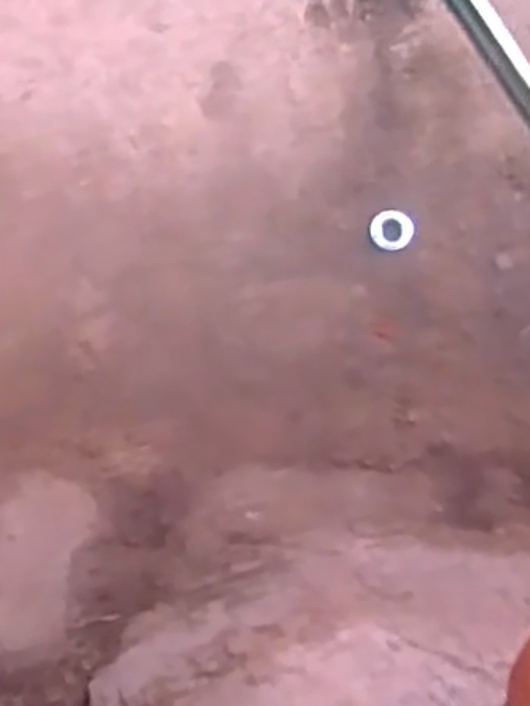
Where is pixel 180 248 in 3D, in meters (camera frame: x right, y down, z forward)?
(-0.058, -0.072, 0.666)

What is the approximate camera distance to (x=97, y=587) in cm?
61.9

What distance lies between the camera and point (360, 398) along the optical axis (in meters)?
0.666

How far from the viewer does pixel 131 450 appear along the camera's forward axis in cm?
64.4

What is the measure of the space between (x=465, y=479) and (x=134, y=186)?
299 mm

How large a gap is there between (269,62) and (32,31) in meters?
0.173

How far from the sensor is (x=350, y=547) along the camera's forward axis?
630mm

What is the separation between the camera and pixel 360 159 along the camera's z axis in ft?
2.273

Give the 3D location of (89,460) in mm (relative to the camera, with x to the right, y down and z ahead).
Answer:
(-114, 69, 639)

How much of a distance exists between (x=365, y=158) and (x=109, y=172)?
182 millimetres

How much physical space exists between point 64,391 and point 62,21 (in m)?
0.270

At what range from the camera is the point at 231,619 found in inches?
23.98

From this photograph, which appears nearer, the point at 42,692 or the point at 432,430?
the point at 42,692

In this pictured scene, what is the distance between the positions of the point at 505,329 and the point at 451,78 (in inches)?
7.43

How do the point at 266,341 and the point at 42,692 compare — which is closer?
the point at 42,692

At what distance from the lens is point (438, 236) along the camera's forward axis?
27.22 inches

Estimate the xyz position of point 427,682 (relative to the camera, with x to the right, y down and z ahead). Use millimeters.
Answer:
(93, 190, 592)

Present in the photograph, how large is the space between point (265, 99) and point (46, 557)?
13.60 inches

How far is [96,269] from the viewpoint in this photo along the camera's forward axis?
66.4 cm

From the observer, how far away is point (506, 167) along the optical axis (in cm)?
70.7

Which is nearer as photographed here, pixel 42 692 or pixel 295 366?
pixel 42 692
